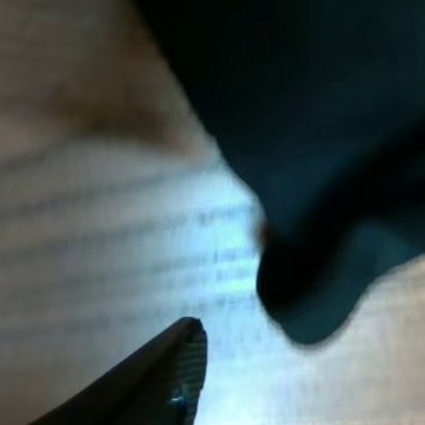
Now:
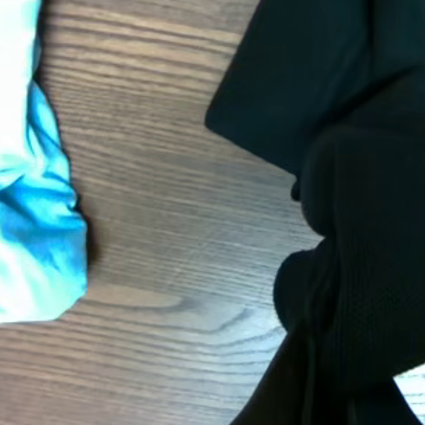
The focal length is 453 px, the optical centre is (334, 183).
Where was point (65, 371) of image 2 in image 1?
out of view
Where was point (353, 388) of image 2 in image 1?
on the gripper
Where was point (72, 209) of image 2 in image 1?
out of view
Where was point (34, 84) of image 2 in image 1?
out of view
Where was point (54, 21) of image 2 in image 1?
out of view
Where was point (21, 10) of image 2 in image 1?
out of view
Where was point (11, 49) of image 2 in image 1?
out of view
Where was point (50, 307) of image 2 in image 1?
out of view
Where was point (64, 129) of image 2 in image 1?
out of view
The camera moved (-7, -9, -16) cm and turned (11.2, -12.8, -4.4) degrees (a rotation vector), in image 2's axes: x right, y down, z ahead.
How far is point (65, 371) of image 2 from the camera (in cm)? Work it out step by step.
In image 1: out of view, so can't triangulate
Estimated depth ≈ 30.0 cm
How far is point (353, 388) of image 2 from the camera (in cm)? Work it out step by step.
In image 1: it moves with the camera, so can't triangulate
Estimated depth ≈ 6.6 cm
